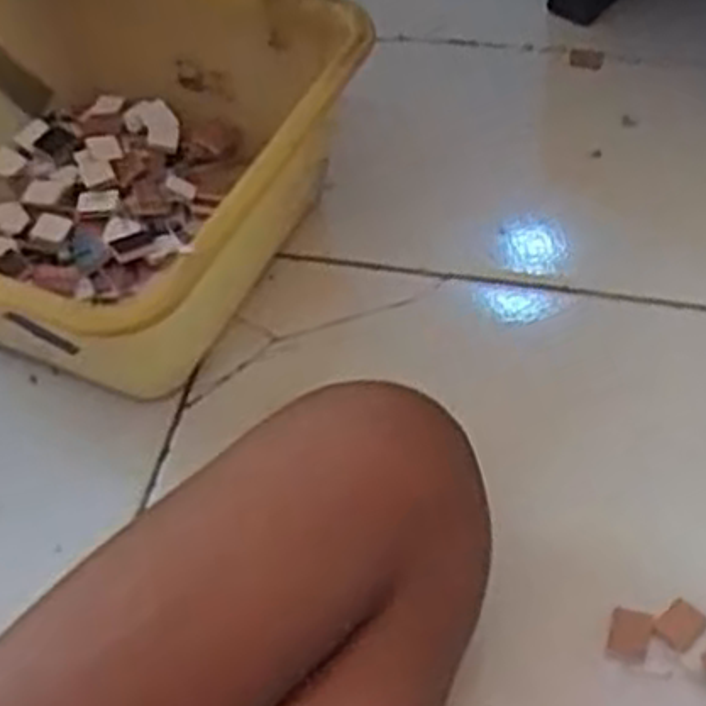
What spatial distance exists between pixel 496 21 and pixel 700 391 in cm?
33.3

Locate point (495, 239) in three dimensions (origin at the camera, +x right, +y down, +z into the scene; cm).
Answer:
(8.8, -7.0, 71.1)

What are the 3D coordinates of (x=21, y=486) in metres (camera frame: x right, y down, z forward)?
(-0.181, 0.073, 0.679)

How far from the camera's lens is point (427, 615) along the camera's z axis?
503mm

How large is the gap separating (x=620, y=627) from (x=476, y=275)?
0.233m

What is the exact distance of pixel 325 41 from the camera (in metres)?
0.715

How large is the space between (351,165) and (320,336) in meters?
0.140

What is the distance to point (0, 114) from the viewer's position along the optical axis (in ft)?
2.507

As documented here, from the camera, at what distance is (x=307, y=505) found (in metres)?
0.497

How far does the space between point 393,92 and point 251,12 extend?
0.127 m

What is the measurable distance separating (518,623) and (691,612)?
8.6cm

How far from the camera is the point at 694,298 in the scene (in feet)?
2.212

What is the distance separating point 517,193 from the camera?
0.735 metres

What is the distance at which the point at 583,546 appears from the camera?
597 millimetres

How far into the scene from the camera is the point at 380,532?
50.1 centimetres

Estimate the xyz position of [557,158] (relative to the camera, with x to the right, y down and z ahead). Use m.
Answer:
(0.135, -0.128, 0.757)

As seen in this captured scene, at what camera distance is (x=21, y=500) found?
0.681 meters
